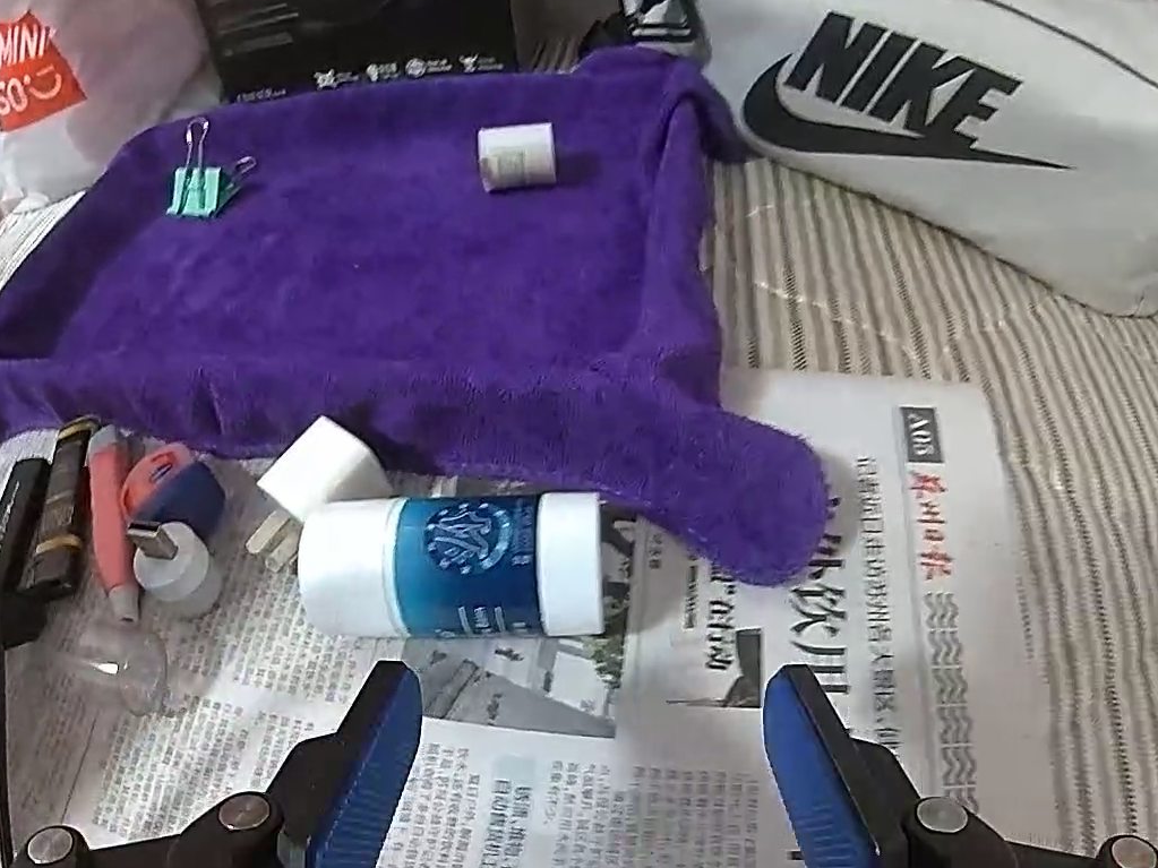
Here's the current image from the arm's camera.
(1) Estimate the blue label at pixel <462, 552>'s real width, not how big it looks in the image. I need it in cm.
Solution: Looks like 3.3 cm.
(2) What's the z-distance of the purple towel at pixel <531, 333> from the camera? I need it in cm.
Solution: Maybe 23.8 cm.
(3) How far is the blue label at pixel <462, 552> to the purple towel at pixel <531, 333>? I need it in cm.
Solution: It's about 10.6 cm.
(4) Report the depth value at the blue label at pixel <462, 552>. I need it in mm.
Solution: It's roughly 159 mm from the lens.
